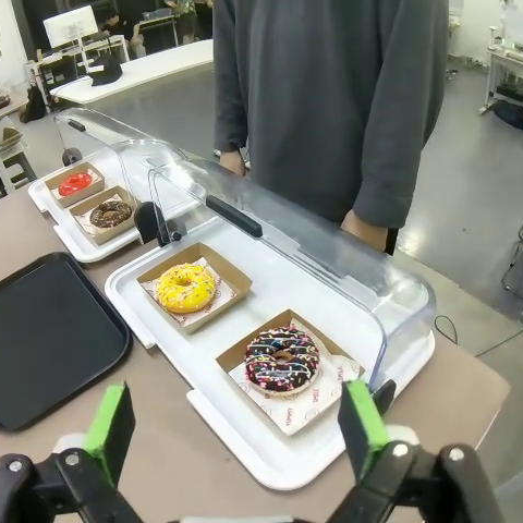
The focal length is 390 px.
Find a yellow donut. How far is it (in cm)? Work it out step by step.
Position in the image: (187, 286)
Edge pixels: (157, 288), (215, 288)
Size in the image = 215 − 157 = 58 px
Physical size ≈ 8.8 cm
Distance from the camera = focal length × physical size / size in the image = 390 × 8.8 / 58 = 59.2 cm
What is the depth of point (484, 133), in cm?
261.1
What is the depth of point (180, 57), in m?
1.978
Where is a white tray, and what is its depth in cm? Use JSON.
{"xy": [283, 462], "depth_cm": 39.9}
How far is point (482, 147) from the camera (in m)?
2.436
